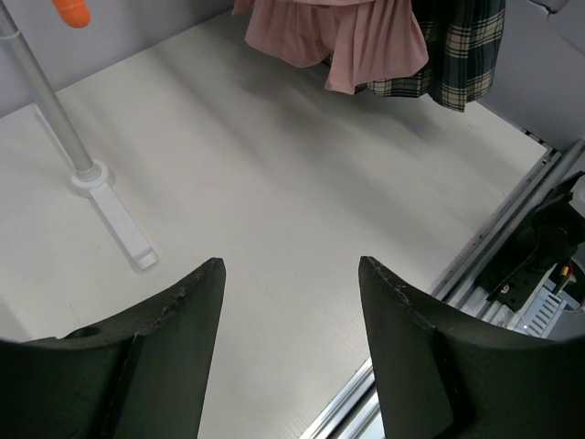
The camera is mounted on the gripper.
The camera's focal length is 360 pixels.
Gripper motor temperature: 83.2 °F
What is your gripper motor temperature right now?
It's 83.2 °F.

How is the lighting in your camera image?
The lighting is soft and a little dim, with faint shadows on the pale surface.

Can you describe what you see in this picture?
Between my two black gripper fingers I see a pale, smooth surface with pink and dark plaid fabric at the top, a grey pole on a white base at the left, and metal rails with some black hardware at the right.

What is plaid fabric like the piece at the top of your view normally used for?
It is normally used for making clothes, such as shirts and skirts, or blankets.

If you measured from the camera, would the white table at (275, 183) or the surface at (294, 416) be closer?
The surface at (294, 416) is closer to the camera.

